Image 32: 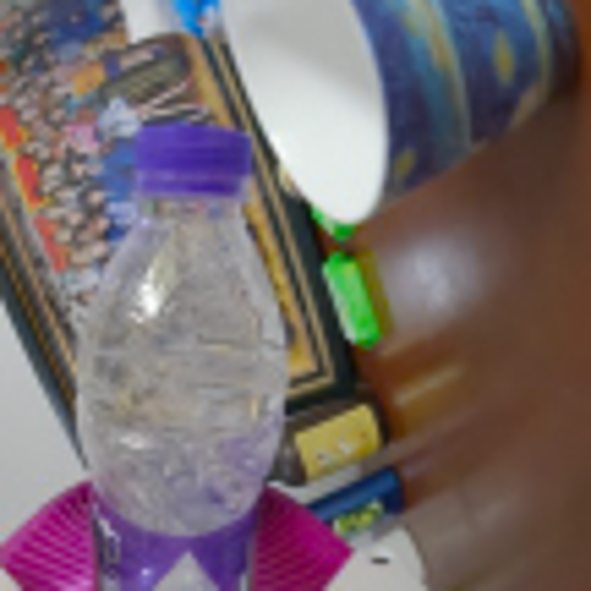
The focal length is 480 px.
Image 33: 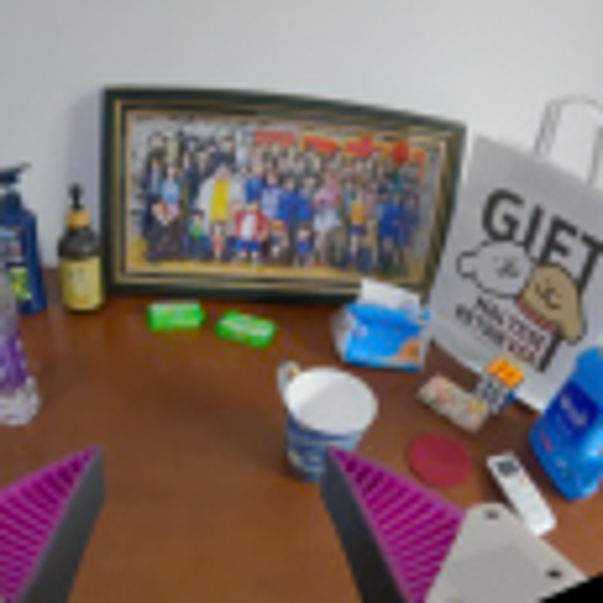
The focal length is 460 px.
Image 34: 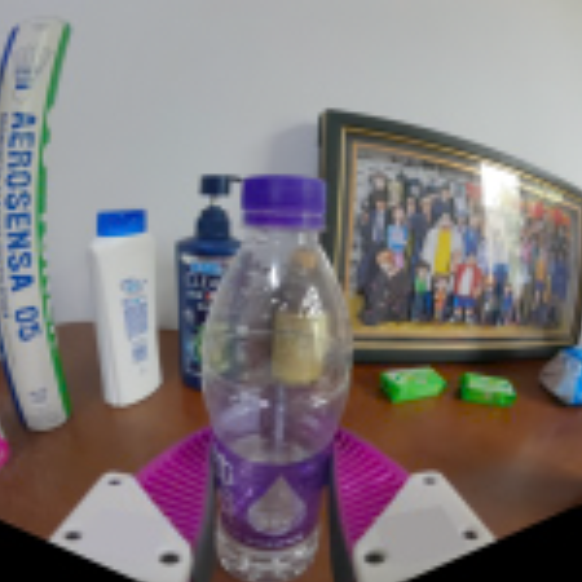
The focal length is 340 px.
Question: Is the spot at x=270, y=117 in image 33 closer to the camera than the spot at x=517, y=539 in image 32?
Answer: no

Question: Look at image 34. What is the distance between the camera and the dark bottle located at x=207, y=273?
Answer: about 32.4 centimeters

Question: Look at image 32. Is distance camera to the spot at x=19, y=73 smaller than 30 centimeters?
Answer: no

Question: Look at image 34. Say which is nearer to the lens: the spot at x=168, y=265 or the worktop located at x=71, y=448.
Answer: the worktop located at x=71, y=448

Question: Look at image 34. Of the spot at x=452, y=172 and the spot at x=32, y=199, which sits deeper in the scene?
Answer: the spot at x=452, y=172

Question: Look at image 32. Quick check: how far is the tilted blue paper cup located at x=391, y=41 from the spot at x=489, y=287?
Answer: about 19.3 centimeters

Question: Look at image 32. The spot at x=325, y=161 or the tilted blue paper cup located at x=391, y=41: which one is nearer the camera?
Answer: the tilted blue paper cup located at x=391, y=41

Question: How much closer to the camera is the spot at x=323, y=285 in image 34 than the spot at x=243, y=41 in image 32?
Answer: 3.5 centimeters

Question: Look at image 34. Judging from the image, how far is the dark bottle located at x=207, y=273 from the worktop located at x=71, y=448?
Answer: about 21.9 centimeters

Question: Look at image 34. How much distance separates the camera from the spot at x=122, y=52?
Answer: about 38.5 centimeters

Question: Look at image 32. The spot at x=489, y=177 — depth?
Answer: about 22.0 centimeters

